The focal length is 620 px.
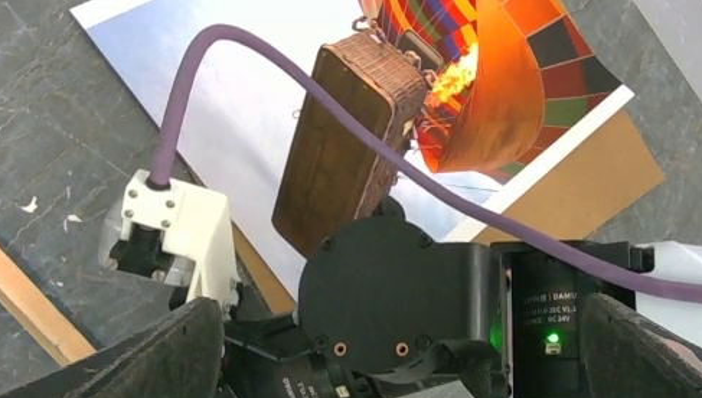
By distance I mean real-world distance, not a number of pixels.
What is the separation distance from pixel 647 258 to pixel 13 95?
388 mm

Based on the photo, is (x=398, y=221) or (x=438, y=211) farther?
(x=438, y=211)

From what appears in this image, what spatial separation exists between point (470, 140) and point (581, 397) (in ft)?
1.028

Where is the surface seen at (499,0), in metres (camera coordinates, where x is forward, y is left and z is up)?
(0.585, -0.140, 0.186)

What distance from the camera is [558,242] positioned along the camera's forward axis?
266 mm

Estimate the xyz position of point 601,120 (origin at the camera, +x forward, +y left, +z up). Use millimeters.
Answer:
(590, -244, 76)

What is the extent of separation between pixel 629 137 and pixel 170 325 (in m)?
0.575

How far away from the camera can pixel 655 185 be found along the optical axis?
23.29 inches

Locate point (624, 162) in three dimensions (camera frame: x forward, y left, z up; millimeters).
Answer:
(586, -267, 36)

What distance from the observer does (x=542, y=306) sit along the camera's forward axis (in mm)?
263

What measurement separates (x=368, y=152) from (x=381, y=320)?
0.294 metres

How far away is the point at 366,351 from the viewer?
20.8cm

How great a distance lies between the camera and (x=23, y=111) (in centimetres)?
41.8

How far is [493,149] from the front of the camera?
21.08 inches

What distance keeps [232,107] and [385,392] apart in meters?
0.259

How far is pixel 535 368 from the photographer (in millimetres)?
256

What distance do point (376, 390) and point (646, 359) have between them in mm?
196

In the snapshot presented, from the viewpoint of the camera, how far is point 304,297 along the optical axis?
0.222 meters

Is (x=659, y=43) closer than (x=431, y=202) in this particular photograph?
No

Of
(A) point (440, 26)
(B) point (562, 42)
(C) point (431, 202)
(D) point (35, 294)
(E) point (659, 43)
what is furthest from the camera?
(E) point (659, 43)

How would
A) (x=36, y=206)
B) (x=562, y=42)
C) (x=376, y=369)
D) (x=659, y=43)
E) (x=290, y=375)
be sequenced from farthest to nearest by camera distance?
(x=659, y=43) → (x=562, y=42) → (x=36, y=206) → (x=290, y=375) → (x=376, y=369)

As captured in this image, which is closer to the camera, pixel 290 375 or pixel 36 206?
pixel 290 375

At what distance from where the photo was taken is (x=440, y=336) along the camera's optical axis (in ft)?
0.658
